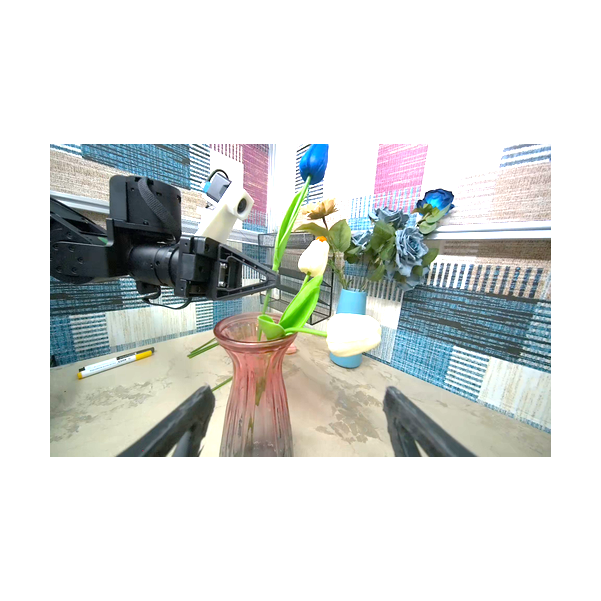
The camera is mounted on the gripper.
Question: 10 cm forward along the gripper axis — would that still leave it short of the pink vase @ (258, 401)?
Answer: no

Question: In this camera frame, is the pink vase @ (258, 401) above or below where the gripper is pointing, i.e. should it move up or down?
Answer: down

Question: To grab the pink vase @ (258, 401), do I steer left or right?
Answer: left

